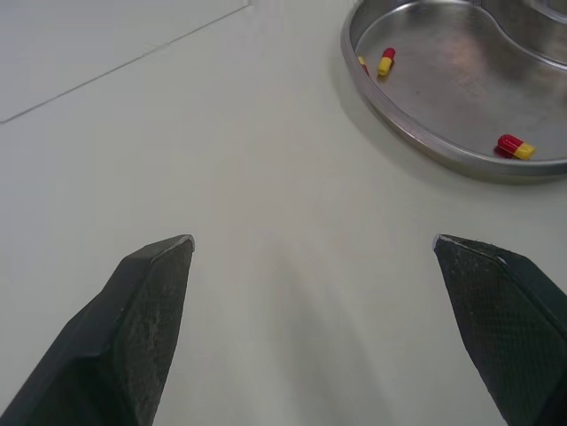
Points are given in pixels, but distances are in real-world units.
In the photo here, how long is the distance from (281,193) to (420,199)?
0.078 metres

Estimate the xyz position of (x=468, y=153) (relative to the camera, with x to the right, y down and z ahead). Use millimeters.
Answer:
(89, -30, 171)

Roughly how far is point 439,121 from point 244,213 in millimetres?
133

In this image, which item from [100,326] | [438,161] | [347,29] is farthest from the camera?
[347,29]

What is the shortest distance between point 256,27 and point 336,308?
24.9cm

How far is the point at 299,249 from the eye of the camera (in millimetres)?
188

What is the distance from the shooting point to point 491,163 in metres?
0.167

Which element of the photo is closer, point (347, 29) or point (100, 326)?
point (100, 326)

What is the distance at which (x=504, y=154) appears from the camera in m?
0.192

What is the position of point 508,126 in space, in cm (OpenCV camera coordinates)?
(12.8, -5.0, 19.9)

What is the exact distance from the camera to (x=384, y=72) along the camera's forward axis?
0.234m

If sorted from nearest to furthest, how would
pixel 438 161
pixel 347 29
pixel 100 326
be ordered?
pixel 100 326, pixel 438 161, pixel 347 29

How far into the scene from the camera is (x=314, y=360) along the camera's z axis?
16.2cm

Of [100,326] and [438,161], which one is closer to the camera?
[100,326]

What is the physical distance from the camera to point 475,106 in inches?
8.38

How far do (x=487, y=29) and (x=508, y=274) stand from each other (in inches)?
9.09

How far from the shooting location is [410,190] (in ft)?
0.631

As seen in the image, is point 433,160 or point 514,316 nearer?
point 514,316

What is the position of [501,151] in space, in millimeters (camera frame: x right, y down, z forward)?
(120, -35, 193)

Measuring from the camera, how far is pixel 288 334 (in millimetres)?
169

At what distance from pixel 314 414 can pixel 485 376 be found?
9.5cm

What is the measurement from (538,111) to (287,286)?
0.178 metres

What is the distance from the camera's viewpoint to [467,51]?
0.757 ft
